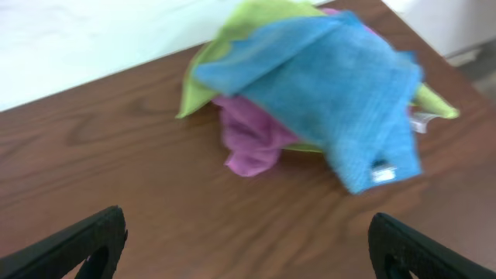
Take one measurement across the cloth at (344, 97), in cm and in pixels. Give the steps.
True size ~ 23.5 cm
Edges: (255, 32), (415, 149)
Apparent size = sqrt((415 - 255)**2 + (149 - 32)**2) = 198 px
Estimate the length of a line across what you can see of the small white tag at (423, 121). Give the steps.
True size ~ 2.4 cm
Edges: (422, 133), (425, 112)
Apparent size = sqrt((425 - 422)**2 + (133 - 112)**2) = 21 px
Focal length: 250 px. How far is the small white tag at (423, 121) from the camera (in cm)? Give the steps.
Depth = focal length * true size / apparent size = 250 * 2.4 / 21 = 28.6 cm
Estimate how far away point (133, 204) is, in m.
0.302
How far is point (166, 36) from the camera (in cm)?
40.1
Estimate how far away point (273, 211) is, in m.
0.291
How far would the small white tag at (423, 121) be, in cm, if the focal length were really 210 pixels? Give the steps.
Depth = focal length * true size / apparent size = 210 * 2.4 / 21 = 24.0 cm
